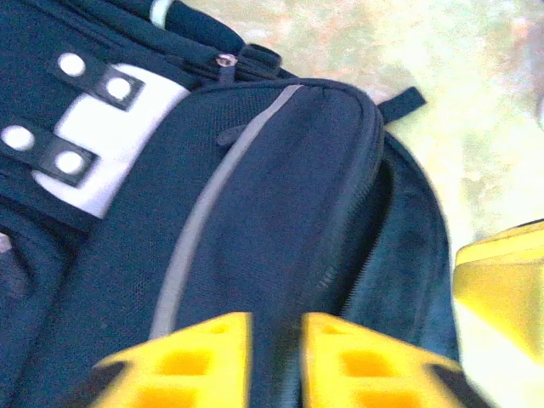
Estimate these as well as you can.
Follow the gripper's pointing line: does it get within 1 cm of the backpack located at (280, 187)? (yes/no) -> No.
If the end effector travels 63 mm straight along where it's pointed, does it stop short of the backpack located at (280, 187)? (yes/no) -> No.
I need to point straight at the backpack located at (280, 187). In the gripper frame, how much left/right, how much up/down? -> Right: 0.1 cm / up: 2.1 cm.
